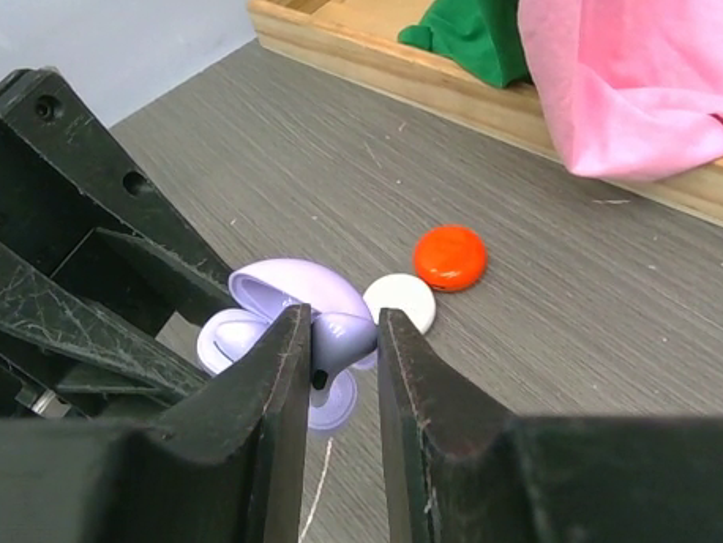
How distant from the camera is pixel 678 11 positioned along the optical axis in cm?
40.8

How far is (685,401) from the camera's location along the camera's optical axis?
1.144 feet

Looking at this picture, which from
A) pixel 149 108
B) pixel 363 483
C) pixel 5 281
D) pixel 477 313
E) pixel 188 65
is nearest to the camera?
pixel 5 281

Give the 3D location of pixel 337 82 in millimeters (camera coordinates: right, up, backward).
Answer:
(-24, 182, -591)

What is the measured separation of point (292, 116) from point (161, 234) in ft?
1.35

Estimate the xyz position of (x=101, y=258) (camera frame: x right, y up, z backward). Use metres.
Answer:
(-0.087, 0.005, -0.207)

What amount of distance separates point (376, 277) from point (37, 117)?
294 millimetres

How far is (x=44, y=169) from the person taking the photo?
18.7 cm

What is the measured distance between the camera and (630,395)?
35.7cm

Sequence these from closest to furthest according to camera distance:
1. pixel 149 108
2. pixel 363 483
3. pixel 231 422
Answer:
pixel 231 422 → pixel 363 483 → pixel 149 108

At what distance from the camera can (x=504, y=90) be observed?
458 mm

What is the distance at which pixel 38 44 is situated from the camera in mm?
594

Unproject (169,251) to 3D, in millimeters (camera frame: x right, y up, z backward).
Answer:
(-57, 6, -185)

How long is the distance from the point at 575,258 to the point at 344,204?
179 millimetres

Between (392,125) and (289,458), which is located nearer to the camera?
(289,458)

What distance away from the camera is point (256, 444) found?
7.2cm

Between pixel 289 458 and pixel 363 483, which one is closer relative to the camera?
pixel 289 458

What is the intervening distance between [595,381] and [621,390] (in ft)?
0.05

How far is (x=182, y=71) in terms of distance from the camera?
2.297ft

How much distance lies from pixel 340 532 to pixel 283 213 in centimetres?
25.0

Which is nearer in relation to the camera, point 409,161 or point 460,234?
point 460,234

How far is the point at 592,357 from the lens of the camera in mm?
376

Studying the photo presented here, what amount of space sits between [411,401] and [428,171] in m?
0.42
